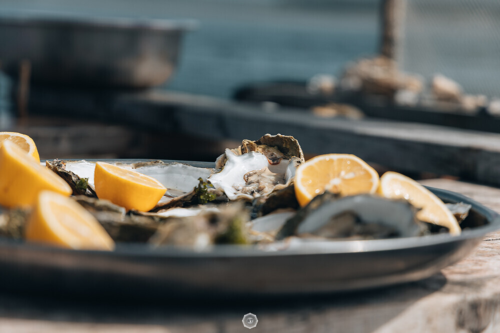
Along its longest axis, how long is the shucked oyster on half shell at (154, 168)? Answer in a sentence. The real-world length of the shucked oyster on half shell at (154, 168) comes to approximately 13.6 centimeters.
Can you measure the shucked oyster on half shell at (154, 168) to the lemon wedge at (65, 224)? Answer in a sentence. The direct distance between the shucked oyster on half shell at (154, 168) and the lemon wedge at (65, 224) works out to 24.0 centimeters.
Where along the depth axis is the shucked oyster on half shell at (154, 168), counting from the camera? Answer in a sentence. Looking through the camera, the shucked oyster on half shell at (154, 168) is about 74.1 centimeters away.
